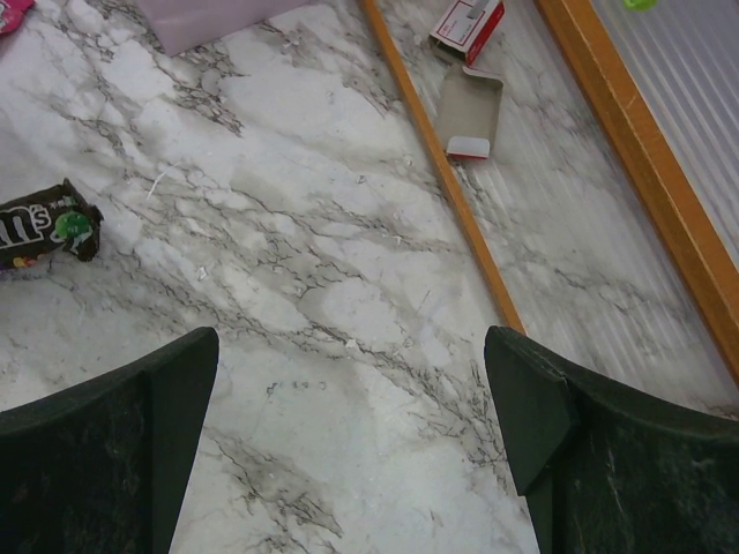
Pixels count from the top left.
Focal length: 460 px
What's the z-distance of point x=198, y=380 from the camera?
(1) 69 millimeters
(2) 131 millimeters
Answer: (2) 131 millimeters
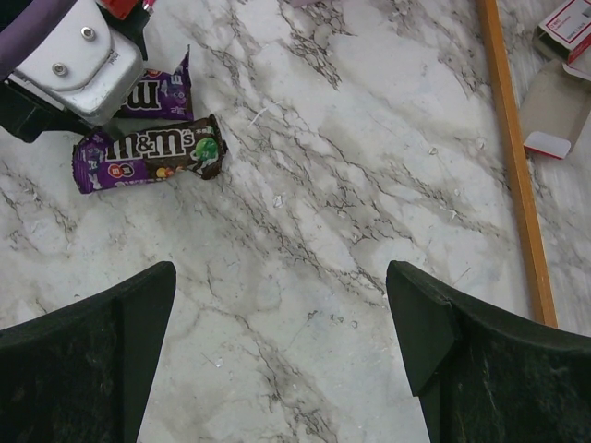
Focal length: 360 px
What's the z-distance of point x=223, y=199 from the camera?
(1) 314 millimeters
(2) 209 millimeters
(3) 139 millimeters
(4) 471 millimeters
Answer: (1) 314 millimeters
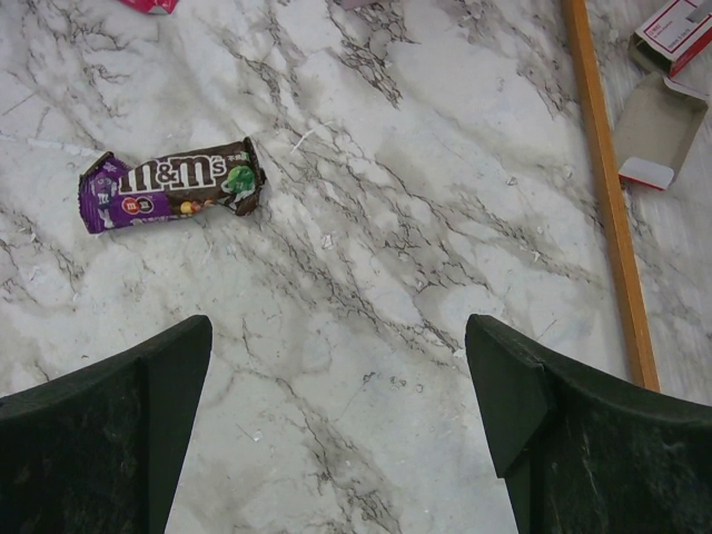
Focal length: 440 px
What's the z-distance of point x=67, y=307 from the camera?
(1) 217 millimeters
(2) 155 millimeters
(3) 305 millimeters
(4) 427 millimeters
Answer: (3) 305 millimeters
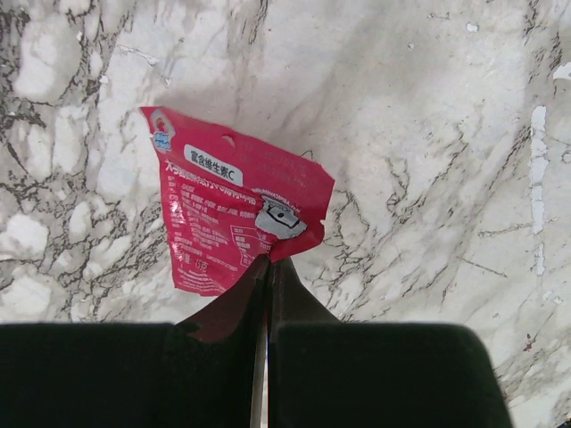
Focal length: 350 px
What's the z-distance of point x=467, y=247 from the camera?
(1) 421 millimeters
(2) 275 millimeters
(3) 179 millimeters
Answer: (3) 179 millimeters
